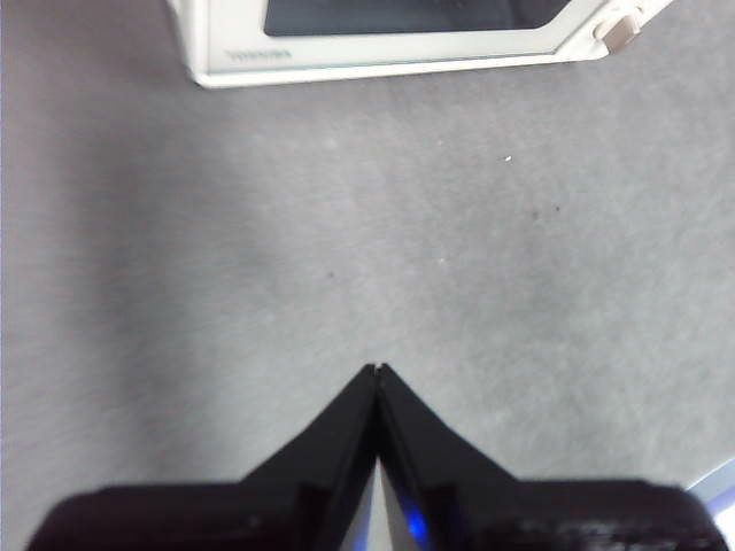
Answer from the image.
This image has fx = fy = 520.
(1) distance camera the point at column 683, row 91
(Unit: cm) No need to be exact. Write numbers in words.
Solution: fifty-four centimetres
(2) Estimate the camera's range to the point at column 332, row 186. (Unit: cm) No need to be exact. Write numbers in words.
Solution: forty centimetres
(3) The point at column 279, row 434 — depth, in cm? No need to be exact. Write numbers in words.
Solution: thirty-five centimetres
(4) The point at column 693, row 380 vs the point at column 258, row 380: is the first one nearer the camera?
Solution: no
